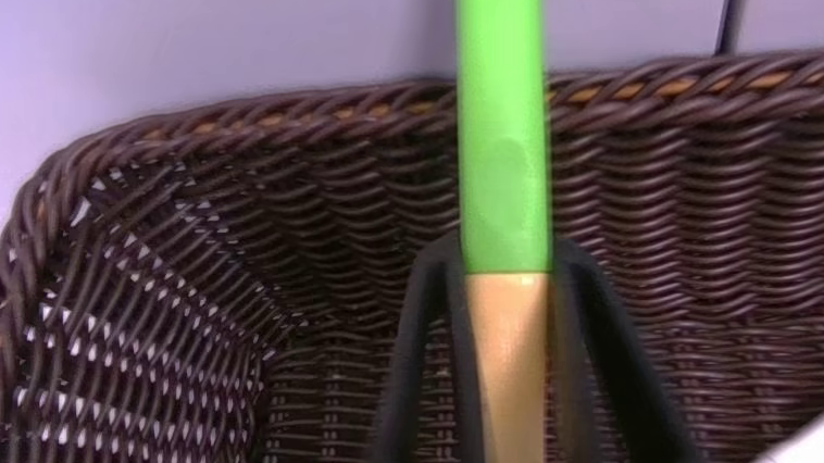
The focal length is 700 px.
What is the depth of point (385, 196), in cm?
20.3
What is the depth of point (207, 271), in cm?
22.8
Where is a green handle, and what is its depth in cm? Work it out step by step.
Position in the image: (502, 134)
Endpoints: (457, 83), (542, 80)
Apparent size = √((542 - 457)² + (83 - 80)²) = 85 px
Actual size ≈ 1.4 cm
Depth = focal length · actual size / apparent size = 700 · 1.4 / 85 = 11.5 cm
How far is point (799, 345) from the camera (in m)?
0.229
